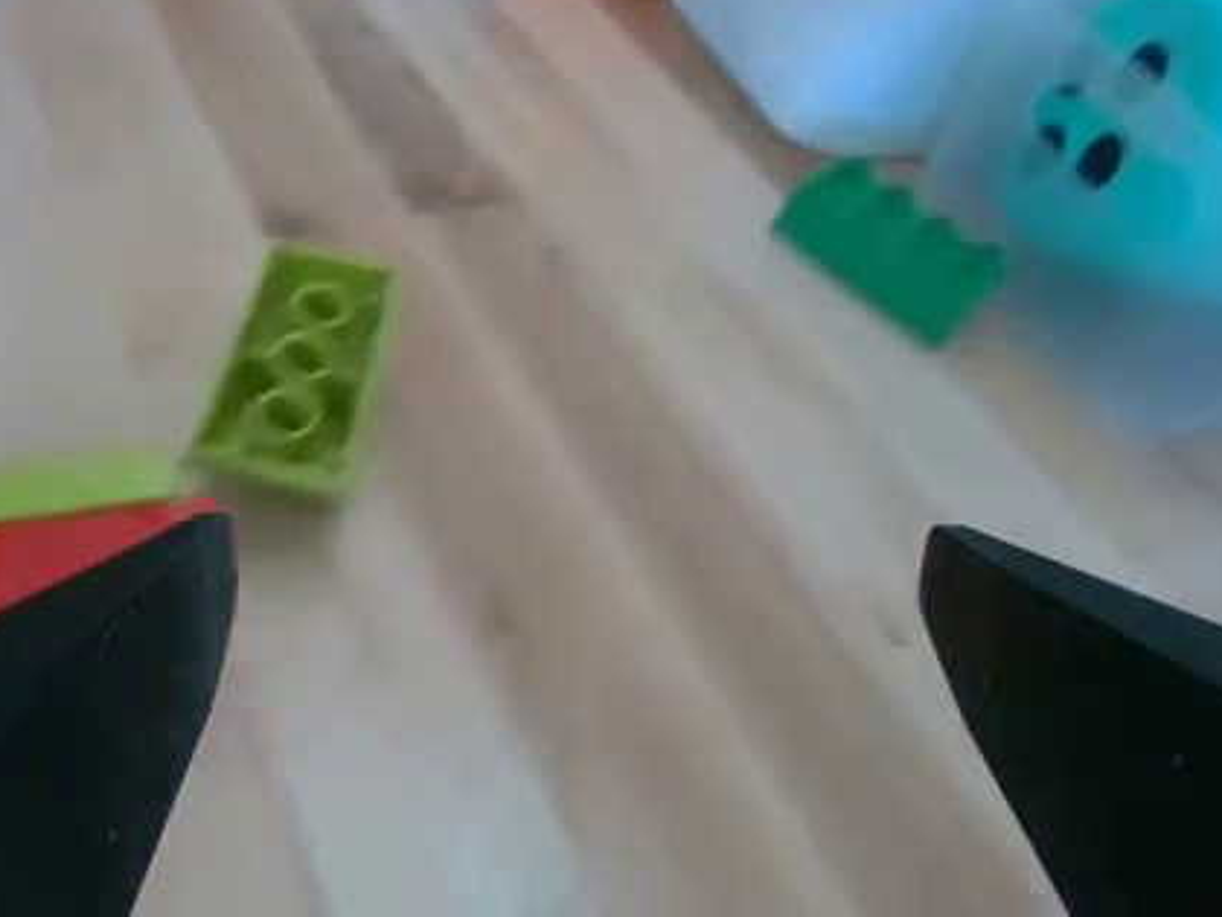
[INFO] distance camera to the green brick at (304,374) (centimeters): 21
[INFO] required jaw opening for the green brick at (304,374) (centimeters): 3
